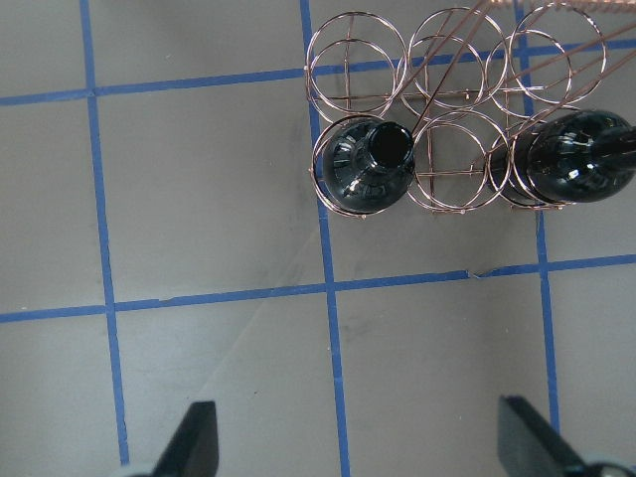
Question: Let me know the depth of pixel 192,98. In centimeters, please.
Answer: 50.5 centimeters

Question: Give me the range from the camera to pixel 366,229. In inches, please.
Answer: 20.0 inches

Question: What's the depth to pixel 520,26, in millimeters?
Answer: 504 millimeters

